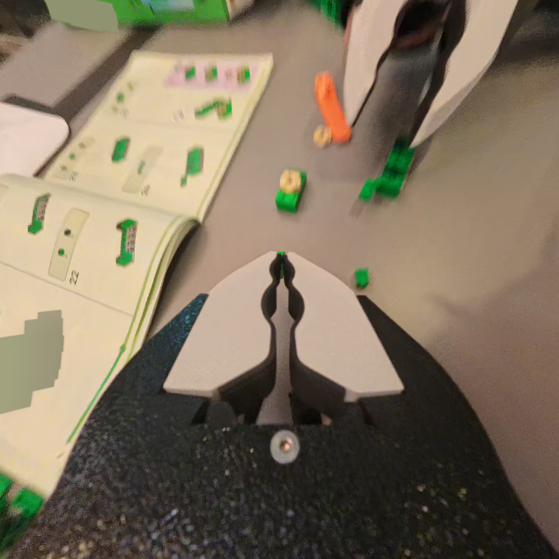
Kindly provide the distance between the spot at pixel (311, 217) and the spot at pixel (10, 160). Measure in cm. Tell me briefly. roughly 31.7 cm
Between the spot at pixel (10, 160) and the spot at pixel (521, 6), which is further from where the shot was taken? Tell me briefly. The spot at pixel (10, 160) sits farther back.
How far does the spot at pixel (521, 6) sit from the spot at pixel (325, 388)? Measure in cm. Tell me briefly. I'd say 21.5 cm.
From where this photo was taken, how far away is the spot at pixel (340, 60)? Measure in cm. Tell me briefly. 25.1 cm or so.
